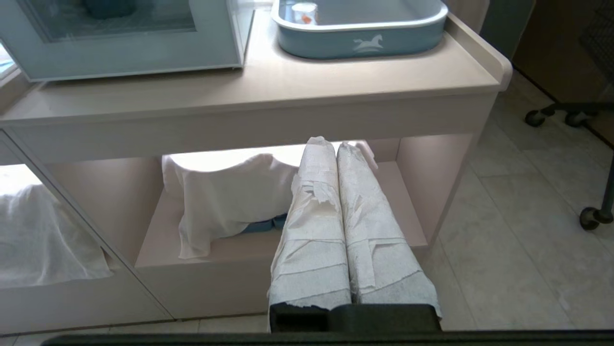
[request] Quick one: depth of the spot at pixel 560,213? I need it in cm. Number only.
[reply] 138.0
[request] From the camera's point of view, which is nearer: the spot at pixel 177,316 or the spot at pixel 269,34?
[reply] spot at pixel 269,34
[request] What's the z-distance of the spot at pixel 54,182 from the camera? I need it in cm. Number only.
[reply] 61.0
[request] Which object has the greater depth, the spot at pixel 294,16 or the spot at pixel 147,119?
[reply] spot at pixel 294,16
